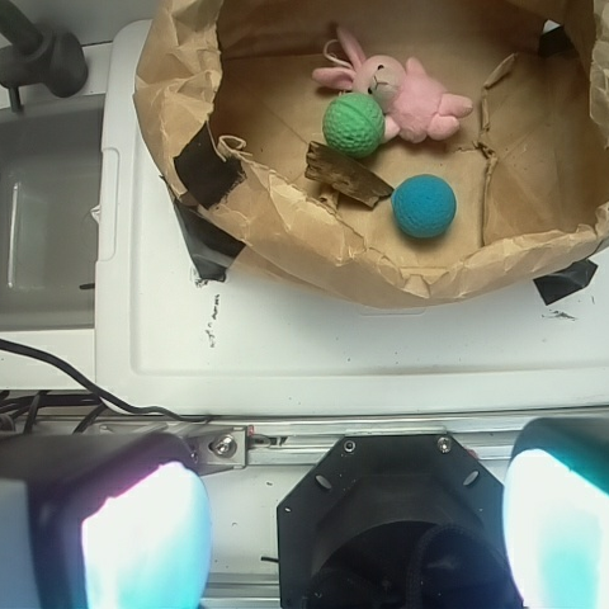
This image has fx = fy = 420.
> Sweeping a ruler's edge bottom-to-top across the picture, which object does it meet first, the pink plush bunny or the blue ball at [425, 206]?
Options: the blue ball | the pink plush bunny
the blue ball
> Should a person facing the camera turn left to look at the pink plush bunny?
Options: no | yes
yes
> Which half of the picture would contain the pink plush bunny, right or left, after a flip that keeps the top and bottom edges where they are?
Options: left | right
left
